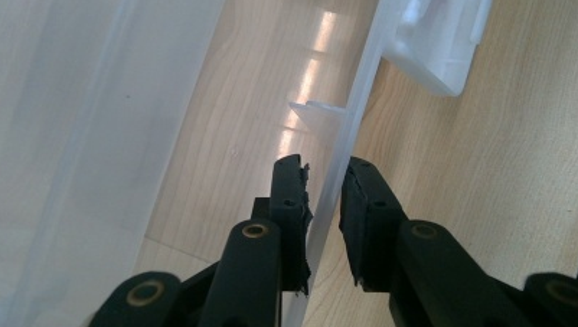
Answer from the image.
The camera is separated from the spot at pixel (332, 265) by 18.4 centimeters.
The depth at the spot at pixel (544, 52) is 16.7 centimeters.
The distance between the lens and the spot at pixel (384, 108) is 18.3 centimeters.
Looking through the camera, the spot at pixel (508, 77) is about 17.0 centimeters away.
The spot at pixel (570, 41) has a depth from the camera of 16.5 centimeters.
